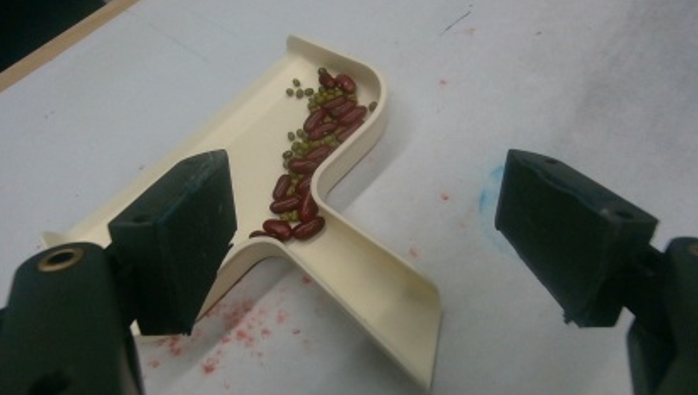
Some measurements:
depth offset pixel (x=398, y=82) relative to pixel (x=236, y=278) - 1.8 inches
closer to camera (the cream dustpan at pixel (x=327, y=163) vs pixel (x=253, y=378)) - pixel (x=253, y=378)
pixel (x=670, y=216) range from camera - 5.3 inches
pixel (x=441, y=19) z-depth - 8.9 inches
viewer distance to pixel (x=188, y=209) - 3.2 inches
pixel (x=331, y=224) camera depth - 6.5 inches
